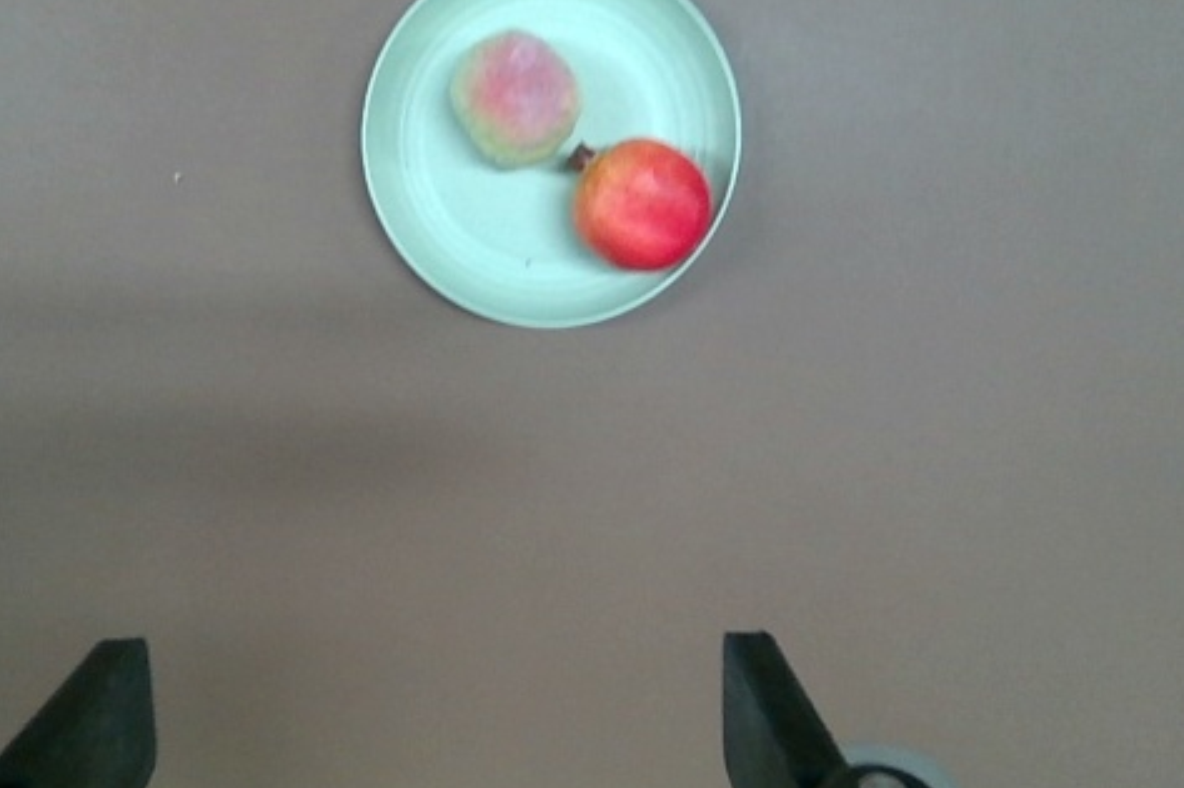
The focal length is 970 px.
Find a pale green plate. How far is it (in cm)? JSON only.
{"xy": [481, 228], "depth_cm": 60.3}
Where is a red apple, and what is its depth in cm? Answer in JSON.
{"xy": [642, 198], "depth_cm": 53.4}
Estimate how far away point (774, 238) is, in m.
0.601
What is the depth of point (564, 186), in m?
0.599
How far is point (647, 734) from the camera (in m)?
0.646
